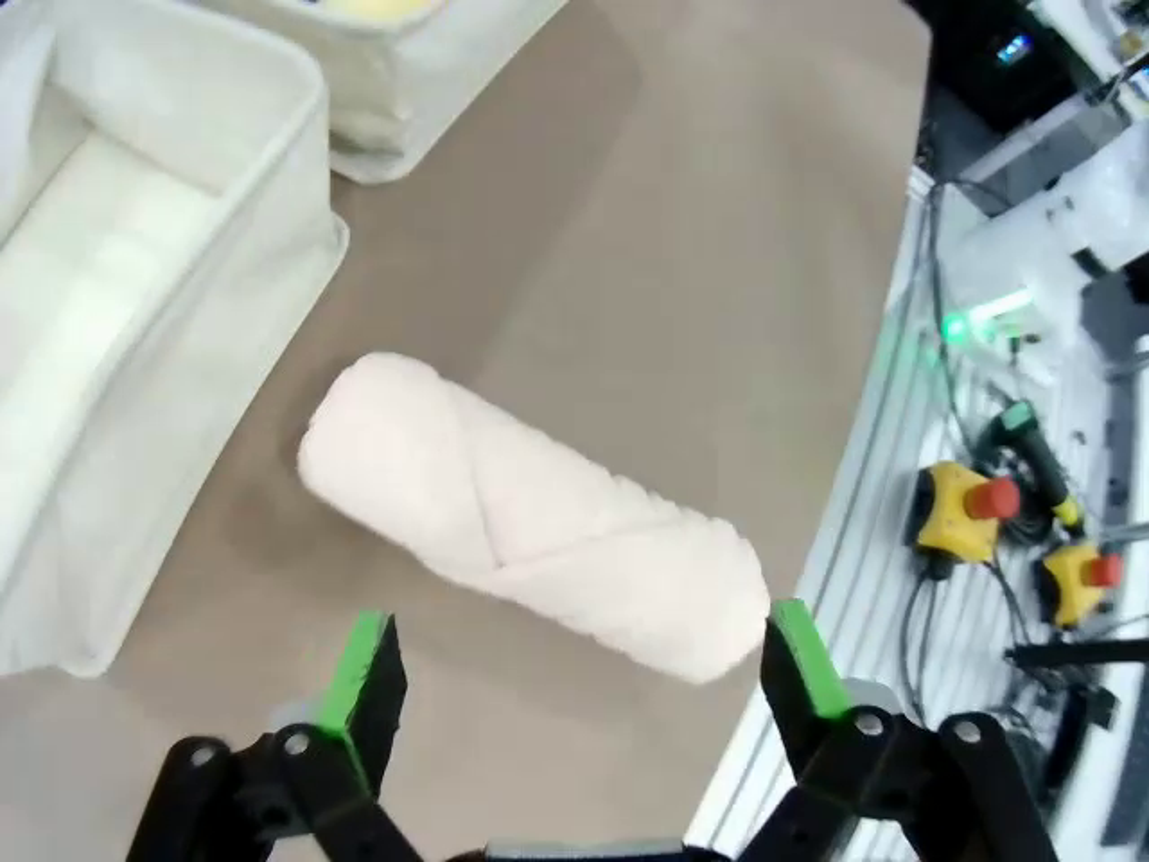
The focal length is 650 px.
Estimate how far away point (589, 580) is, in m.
0.268
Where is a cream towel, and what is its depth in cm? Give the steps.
Pixel: (530, 521)
Edges: (500, 598), (576, 451)
Apparent size = √((576 - 500)² + (598 - 451)²) = 165 px
Real size ≈ 7.1 cm
Depth = focal length · real size / apparent size = 650 · 7.1 / 165 = 28.0 cm
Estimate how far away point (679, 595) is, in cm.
26.9
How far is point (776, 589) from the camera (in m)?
0.345
